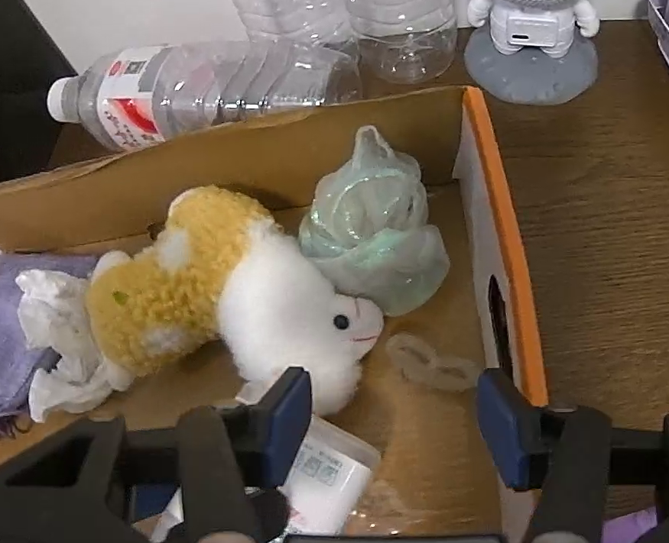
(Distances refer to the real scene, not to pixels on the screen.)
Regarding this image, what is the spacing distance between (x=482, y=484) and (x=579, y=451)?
0.16 meters

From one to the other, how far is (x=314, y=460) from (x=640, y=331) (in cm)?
15.5

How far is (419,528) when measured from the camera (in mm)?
219

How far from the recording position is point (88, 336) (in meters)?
0.27

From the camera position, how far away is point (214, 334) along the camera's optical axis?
254mm

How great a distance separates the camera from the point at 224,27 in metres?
0.37

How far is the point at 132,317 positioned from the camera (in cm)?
24.4

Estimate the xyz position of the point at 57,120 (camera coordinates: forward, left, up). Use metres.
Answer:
(0.362, 0.200, 0.104)

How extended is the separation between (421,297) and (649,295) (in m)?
0.11

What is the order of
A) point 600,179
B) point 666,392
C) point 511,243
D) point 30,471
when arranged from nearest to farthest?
point 30,471 → point 511,243 → point 666,392 → point 600,179

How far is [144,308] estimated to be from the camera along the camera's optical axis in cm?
24.3

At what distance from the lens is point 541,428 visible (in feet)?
0.31

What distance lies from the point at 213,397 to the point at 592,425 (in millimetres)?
211

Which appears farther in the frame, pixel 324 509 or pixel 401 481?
pixel 401 481

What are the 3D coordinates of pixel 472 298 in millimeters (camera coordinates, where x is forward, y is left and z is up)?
(255, -63, -13)

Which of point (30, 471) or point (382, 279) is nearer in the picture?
point (30, 471)

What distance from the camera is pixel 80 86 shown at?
33.0cm

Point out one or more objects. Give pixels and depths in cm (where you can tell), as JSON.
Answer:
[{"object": "tub", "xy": [330, 476], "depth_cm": 19.9}, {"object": "water bottle", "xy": [196, 98]}]
